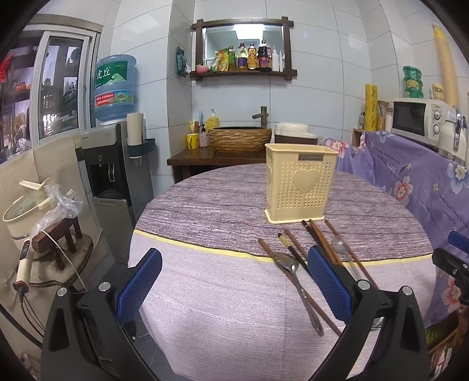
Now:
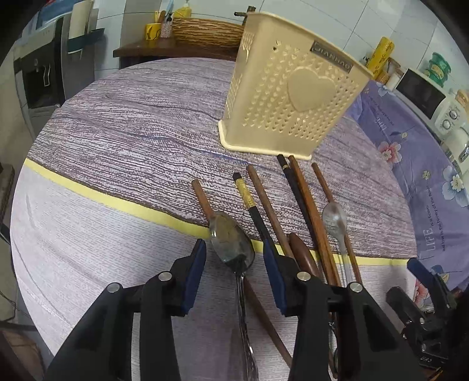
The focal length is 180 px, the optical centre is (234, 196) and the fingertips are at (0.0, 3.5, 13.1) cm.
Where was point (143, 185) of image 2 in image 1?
[231, 243]
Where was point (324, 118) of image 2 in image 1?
[321, 191]
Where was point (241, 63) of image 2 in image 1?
[269, 176]
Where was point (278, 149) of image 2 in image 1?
[301, 218]
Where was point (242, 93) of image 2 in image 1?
[274, 192]
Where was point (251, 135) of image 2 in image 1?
[283, 213]
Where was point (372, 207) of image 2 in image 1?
[375, 233]
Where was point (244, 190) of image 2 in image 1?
[284, 240]
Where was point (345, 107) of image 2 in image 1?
[330, 179]
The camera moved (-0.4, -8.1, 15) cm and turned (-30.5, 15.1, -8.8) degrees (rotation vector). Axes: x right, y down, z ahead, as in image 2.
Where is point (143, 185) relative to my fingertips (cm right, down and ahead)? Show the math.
Match in image 1: (231, 243)
Lens distortion: too large to triangulate
Depth by eye ≈ 14.8 cm
Right of the camera ≈ -8.3 cm
Down from the camera ≈ -1.1 cm
Offset = (right, down, depth) - fingertips = (-8.3, -1.1, 14.8) - (0.0, 3.5, 13.1) = (-8.3, -4.6, 1.7) cm
If I closed now, would that point be between the fingertips? no
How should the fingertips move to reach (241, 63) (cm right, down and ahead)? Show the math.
Match in image 1: (269, 176)
Lens distortion: too large to triangulate
Depth by eye ≈ 13.7 cm
Right of the camera ≈ 0.7 cm
Down from the camera ≈ -12.6 cm
Offset = (right, down, depth) - fingertips = (0.7, -12.6, 13.7) - (0.0, 3.5, 13.1) = (0.7, -16.1, 0.6) cm
If I closed now, would that point be between the fingertips? no
